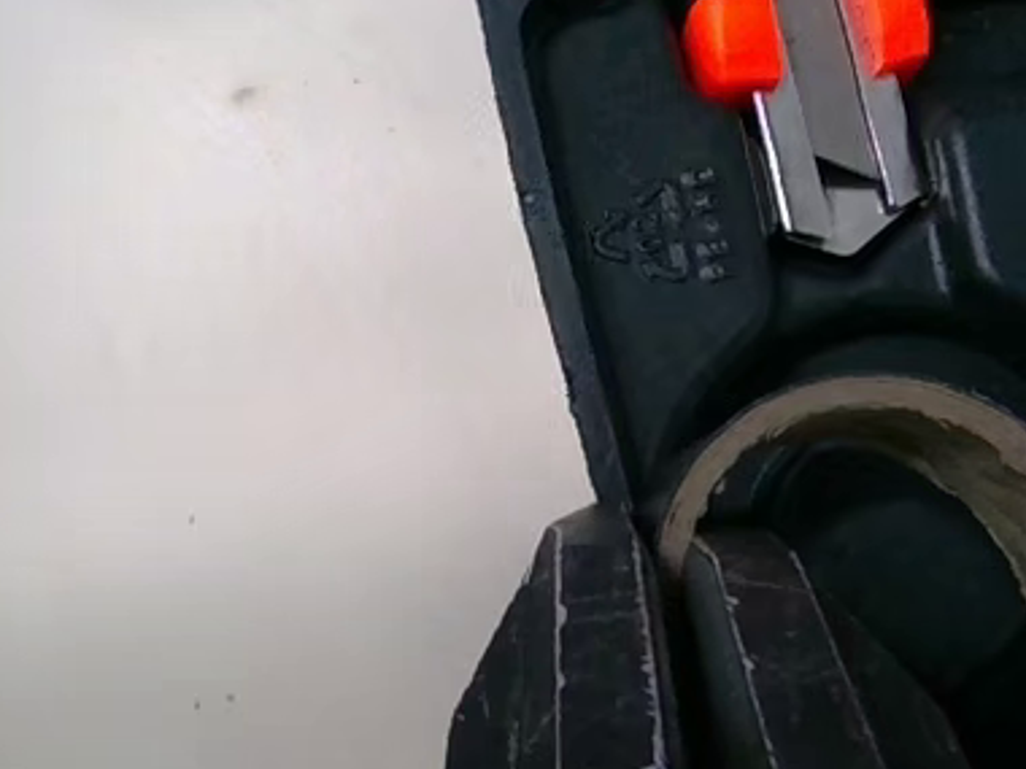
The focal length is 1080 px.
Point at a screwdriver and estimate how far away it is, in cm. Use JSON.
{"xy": [805, 22], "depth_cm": 12.2}
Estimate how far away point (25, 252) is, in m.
0.144
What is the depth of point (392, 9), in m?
0.145
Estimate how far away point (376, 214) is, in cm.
14.3
